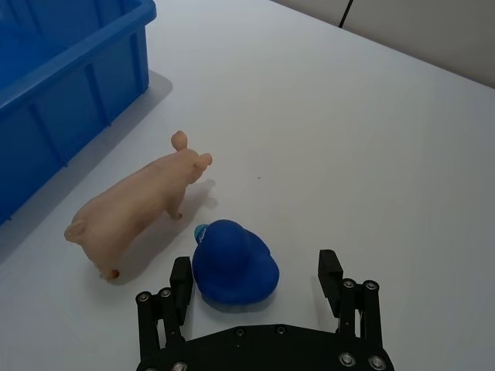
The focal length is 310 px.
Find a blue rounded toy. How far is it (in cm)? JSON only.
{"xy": [232, 263], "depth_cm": 15.7}
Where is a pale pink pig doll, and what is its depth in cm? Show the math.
Location: (139, 213)
Opposite edges: (85, 254), (196, 152)
Apparent size = √((196 − 85)² + (254 − 152)²) = 151 px
Real size ≈ 8.3 cm
Distance = focal length × real size ÷ apparent size = 310 × 8.3 ÷ 151 = 17.0 cm
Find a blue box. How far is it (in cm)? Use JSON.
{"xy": [70, 101], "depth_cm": 19.2}
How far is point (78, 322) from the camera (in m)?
0.162
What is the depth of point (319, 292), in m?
0.197
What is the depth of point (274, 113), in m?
0.294
